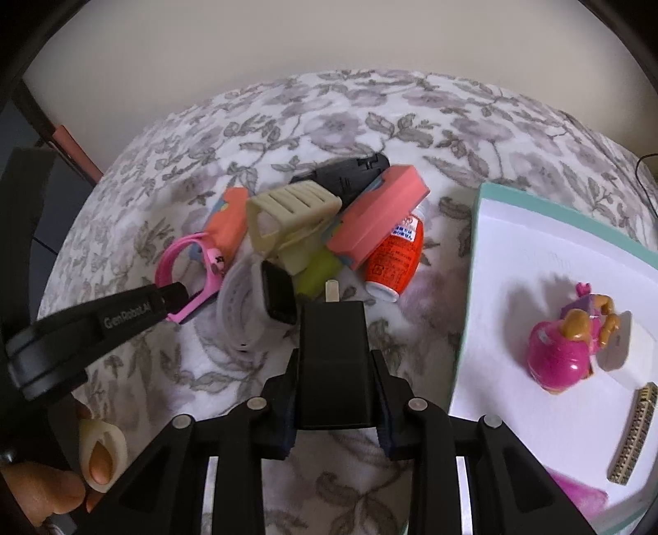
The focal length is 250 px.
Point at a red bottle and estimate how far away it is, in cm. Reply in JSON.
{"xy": [397, 255], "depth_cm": 13.7}
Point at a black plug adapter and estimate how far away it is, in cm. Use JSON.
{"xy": [332, 354], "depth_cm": 9.3}
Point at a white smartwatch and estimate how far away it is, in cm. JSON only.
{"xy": [263, 300], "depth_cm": 13.0}
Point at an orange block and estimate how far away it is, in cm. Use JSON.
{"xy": [228, 224], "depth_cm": 17.2}
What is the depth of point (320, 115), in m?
0.242
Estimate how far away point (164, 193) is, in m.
0.256
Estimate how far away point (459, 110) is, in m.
0.205
